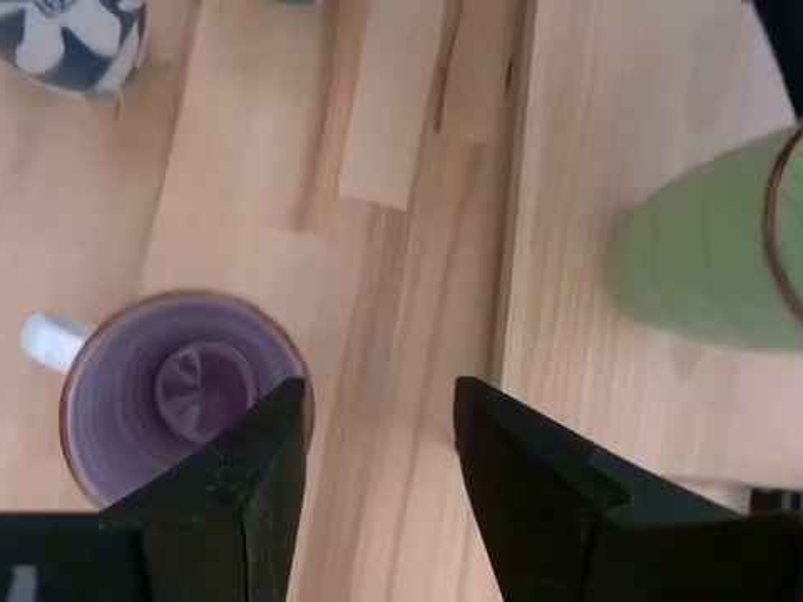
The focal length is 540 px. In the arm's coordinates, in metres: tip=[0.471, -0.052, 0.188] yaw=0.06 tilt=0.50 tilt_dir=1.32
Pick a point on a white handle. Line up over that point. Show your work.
White handle: pixel (56, 335)
Where the gripper would land: (299, 377)
Gap right in the image ≈ -0.097 m
Gap up in the image ≈ 0.017 m
Image right, in the arm's axes = (cos(yaw), sin(yaw)) = (cos(0.06), sin(0.06)) = (0.998, 0.060)
Image up, in the arm's axes = (-sin(yaw), cos(yaw)) = (-0.060, 0.998)
Move = gap right × image right + gap up × image up = -0.097 × (0.998, 0.060) + 0.017 × (-0.060, 0.998) = (-0.098, 0.011) m
New position = tip + move = (0.471, -0.052) + (-0.098, 0.011) = (0.373, -0.041) m
Distance to move = √((-0.098)² + 0.011²) = 0.099 m
Lined up before the move (within 0.02 m)? 0.099 ≥ 0.02, so no
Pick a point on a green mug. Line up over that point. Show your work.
Green mug: pixel (738, 266)
Where the gripper would land: (299, 377)
Gap right in the image ≈ 0.146 m
Gap up in the image ≈ 0.041 m
Image right, in the arm's axes = (cos(yaw), sin(yaw)) = (cos(0.06), sin(0.06)) = (0.998, 0.060)
Image up, in the arm's axes = (-sin(yaw), cos(yaw)) = (-0.060, 0.998)
Move = gap right × image right + gap up × image up = 0.146 × (0.998, 0.060) + 0.041 × (-0.060, 0.998) = (0.143, 0.050) m
New position = tip + move = (0.471, -0.052) + (0.143, 0.050) = (0.614, -0.002) m
Distance to move = √(0.143² + 0.050²) = 0.151 m
Lined up before the move (within 0.02 m)? 0.151 ≥ 0.02, so no
